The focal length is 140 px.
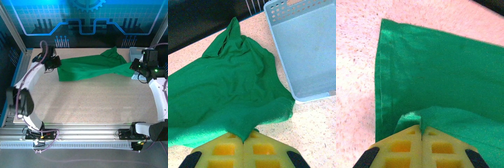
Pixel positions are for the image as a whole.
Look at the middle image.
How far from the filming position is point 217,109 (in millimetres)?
403

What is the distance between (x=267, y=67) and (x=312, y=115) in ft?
0.564

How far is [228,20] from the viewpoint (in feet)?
1.657

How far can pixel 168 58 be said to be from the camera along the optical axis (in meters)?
0.543

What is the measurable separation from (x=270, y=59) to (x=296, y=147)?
0.786 feet

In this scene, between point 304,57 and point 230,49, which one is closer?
point 304,57

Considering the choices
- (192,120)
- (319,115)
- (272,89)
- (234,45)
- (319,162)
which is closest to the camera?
(319,162)

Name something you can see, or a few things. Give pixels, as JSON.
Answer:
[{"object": "white plastic mesh basket", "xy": [314, 49]}]

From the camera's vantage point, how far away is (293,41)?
41.2cm

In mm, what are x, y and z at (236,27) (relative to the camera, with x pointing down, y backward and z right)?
(-201, -482, -55)

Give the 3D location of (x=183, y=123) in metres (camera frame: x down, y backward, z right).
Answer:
(0.127, -0.418, -0.217)

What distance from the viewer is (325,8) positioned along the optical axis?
0.420 m

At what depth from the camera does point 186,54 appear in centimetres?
52.1

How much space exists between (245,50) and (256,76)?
101 mm

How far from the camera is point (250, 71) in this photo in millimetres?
413

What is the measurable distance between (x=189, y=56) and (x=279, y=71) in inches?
13.64

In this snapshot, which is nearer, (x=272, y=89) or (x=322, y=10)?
(x=272, y=89)

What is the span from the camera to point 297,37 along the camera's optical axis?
0.413 metres
